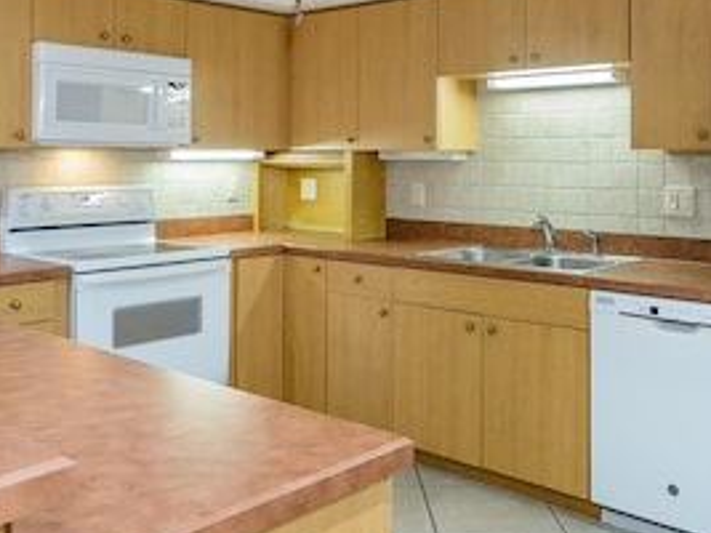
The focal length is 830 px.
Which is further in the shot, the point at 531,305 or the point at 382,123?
the point at 382,123

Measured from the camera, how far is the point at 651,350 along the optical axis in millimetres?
2889

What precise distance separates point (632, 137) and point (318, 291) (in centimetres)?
160

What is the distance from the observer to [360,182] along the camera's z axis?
14.1ft

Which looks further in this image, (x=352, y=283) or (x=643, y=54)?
(x=352, y=283)

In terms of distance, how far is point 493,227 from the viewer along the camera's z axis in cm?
403

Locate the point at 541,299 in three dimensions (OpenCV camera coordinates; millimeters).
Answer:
(699, 112, 3157)

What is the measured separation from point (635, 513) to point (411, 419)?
979mm

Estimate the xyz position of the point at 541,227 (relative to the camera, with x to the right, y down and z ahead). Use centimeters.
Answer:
(86, -19, 384)

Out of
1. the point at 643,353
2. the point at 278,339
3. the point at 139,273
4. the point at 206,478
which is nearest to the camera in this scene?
the point at 206,478

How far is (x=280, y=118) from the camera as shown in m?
4.42

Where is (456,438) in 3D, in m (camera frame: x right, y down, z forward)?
(0.41, 0.68, 3.50)

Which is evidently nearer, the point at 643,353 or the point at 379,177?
the point at 643,353

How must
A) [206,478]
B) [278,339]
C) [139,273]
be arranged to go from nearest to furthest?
1. [206,478]
2. [139,273]
3. [278,339]

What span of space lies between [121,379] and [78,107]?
2.26 metres

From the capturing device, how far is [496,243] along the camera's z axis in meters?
4.03

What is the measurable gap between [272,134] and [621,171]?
71.4 inches

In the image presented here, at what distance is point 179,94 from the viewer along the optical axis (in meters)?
3.87

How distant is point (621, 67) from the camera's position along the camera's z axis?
3283 millimetres

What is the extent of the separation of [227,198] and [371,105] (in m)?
1.09

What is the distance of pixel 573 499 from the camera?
3217 mm

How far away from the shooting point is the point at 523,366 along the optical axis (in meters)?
3.25

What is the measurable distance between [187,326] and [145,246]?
1.71 feet
